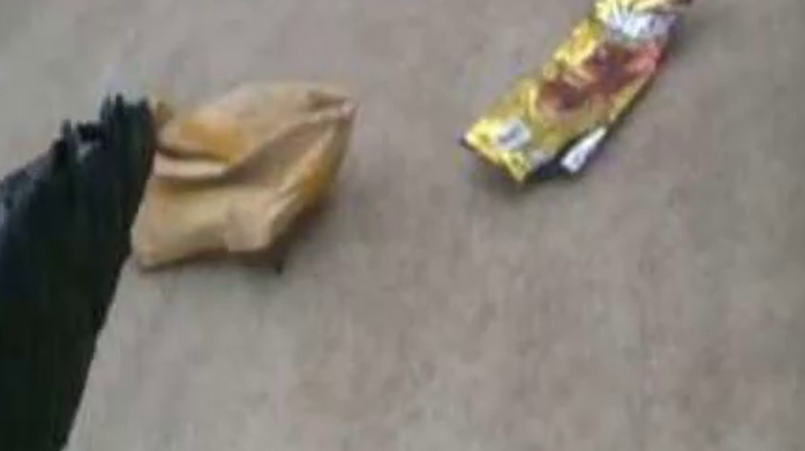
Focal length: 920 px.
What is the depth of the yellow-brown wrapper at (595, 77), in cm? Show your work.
Physical span ≈ 7.5 cm
Edge pixels: (558, 45), (631, 109)
Span in pixels = sqrt((631 - 558)^2 + (109 - 45)^2) = 97 px
Depth = focal length * physical span / span in pixels = 920 * 7.5 / 97 = 71.1 cm
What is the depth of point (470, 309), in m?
0.573
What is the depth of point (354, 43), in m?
0.780
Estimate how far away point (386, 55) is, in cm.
76.1
